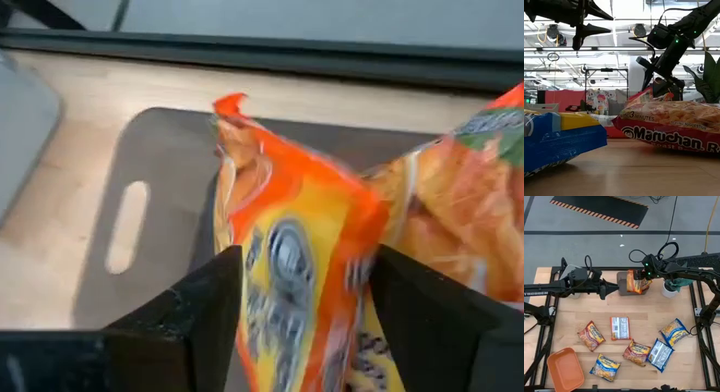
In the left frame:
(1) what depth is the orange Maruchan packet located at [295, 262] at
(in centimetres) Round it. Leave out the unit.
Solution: 10
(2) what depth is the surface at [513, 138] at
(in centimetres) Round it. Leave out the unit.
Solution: 10
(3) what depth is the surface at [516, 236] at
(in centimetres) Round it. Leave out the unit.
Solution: 9
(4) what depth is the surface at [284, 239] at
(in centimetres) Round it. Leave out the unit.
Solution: 10
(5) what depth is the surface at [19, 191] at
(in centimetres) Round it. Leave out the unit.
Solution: 37
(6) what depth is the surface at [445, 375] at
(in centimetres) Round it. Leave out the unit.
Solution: 7
